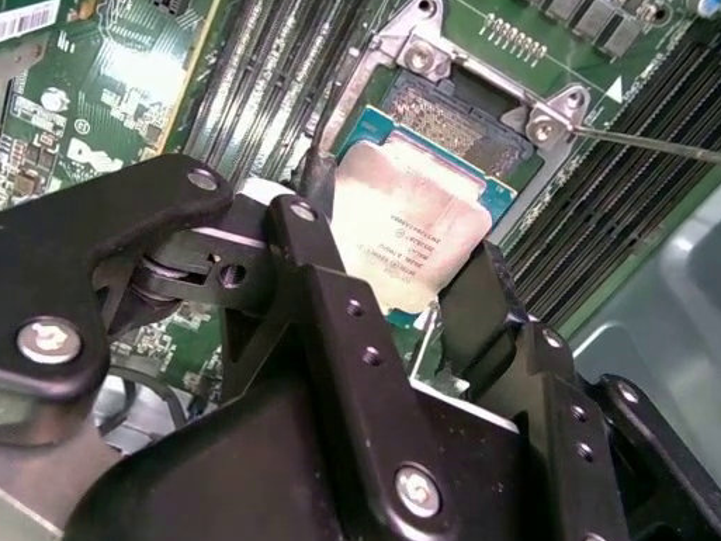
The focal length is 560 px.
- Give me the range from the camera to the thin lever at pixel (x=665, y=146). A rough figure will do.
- 14 centimeters
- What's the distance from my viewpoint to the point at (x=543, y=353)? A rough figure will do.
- 12 centimeters
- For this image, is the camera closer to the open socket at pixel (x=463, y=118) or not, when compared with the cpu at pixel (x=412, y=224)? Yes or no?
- No
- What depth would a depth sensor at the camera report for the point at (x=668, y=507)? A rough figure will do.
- 10 centimeters
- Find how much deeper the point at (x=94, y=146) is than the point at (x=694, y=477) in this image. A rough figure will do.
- 9 centimeters
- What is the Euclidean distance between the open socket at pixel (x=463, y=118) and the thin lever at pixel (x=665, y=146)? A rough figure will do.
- 6 centimeters
